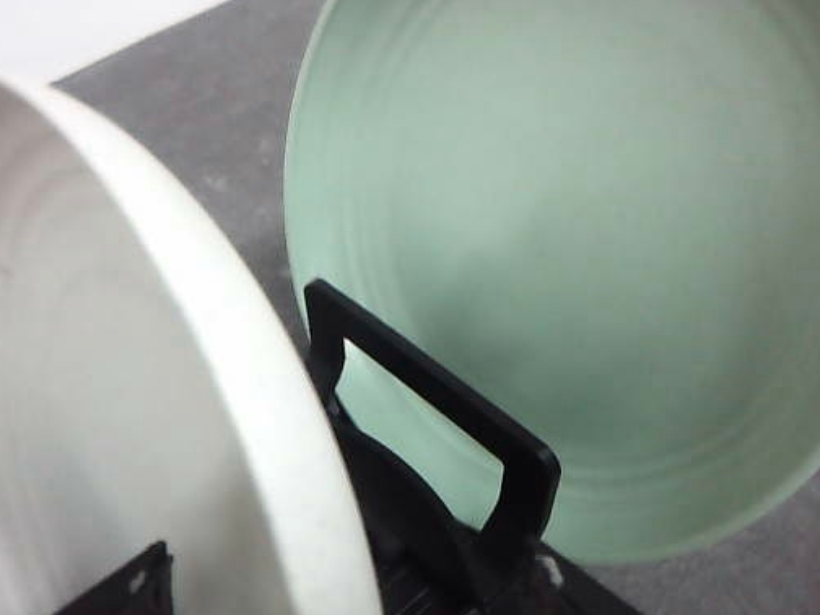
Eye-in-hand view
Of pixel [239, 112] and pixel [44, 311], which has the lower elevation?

pixel [239, 112]

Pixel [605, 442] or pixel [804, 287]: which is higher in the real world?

pixel [804, 287]

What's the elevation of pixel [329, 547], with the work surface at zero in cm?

about 16.4cm

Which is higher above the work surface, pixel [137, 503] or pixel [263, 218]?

pixel [137, 503]

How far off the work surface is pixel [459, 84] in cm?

about 11.7cm

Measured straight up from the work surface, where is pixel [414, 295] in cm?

about 5.4cm

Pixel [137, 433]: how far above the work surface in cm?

about 10.8cm

